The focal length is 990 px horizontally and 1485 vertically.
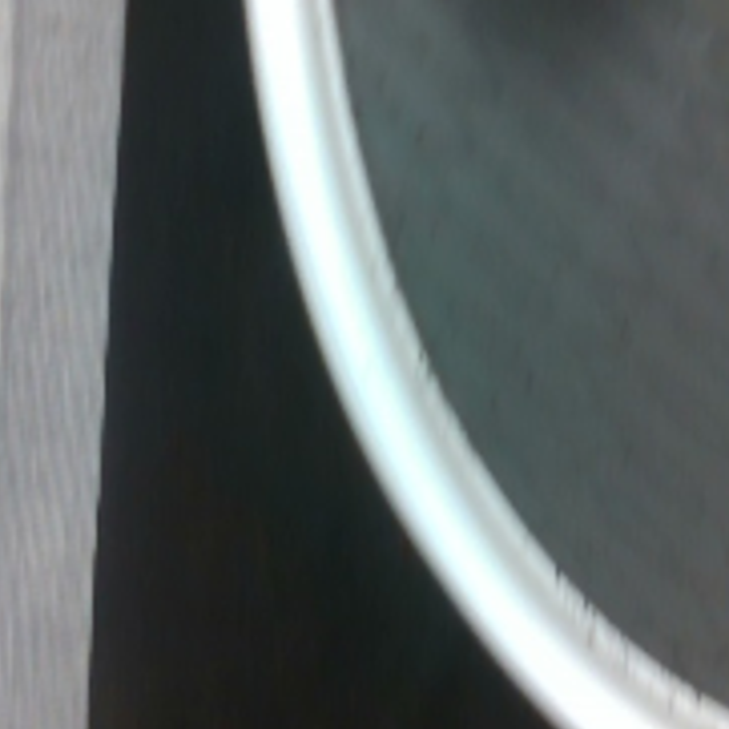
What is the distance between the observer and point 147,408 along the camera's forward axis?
39.4cm

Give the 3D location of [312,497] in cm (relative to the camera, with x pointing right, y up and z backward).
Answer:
(-2.1, -3.5, -39.4)

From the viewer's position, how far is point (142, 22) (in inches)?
15.00

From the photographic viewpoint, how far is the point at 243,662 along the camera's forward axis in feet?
1.317

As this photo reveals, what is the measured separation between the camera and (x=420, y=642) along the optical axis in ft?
1.306

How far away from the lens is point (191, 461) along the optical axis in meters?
0.395

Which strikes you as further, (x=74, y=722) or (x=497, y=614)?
(x=74, y=722)

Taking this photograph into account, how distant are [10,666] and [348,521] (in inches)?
5.52

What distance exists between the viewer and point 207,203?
0.386 meters

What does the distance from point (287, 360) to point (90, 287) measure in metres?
0.079

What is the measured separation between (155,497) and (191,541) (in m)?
0.018

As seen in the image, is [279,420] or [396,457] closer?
[396,457]

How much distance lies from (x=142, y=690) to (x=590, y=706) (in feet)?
0.751

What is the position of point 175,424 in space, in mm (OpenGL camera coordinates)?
(-74, -16, -394)

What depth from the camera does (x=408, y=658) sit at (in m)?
0.399

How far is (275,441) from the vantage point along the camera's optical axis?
39.3cm

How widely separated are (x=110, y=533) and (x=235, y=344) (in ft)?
0.233

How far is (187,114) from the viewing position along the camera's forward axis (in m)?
0.383

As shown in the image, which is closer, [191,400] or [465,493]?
[465,493]

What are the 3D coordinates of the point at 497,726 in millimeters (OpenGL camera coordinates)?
(54, -97, -400)

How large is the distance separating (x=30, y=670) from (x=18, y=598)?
2.0 cm
